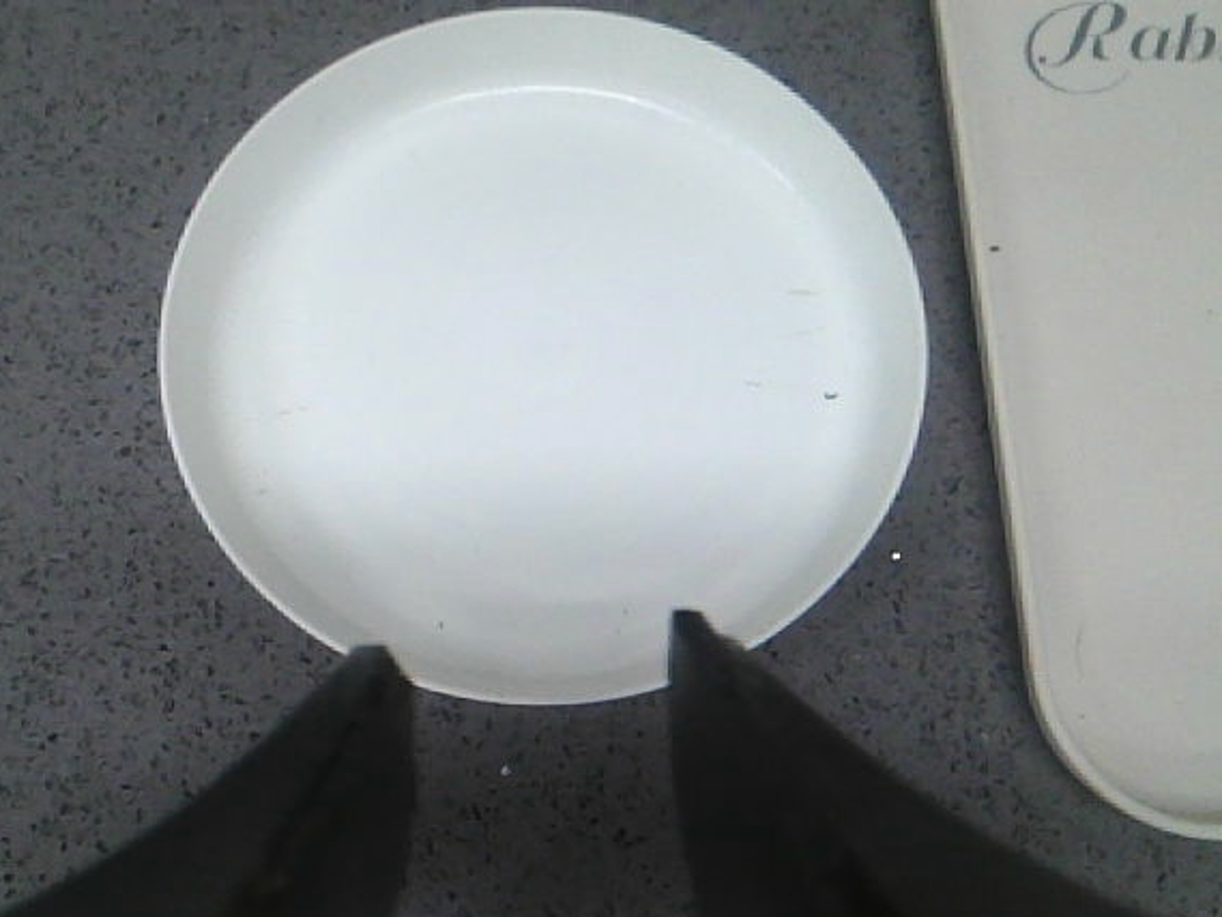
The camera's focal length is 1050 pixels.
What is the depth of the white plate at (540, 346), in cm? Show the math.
Actual span ≈ 18.5 cm
Edge pixels: (157, 356), (926, 356)
Span in pixels = 926 − 157 = 769 px
Distance from the camera = focal length × actual span / span in pixels = 1050 × 18.5 / 769 = 25.3 cm
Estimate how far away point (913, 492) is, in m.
0.26
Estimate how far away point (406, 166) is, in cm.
29.4
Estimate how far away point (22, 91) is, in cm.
30.5
